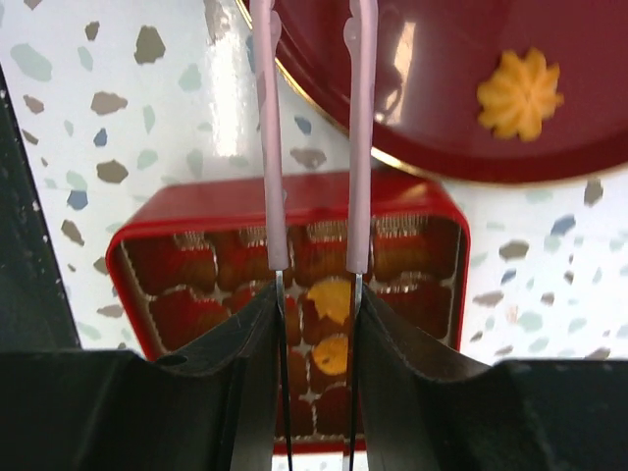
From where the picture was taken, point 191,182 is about 23.4 centimeters away.
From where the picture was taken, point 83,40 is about 19.7 centimeters away.
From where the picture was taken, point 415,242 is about 22.4 centimeters away.
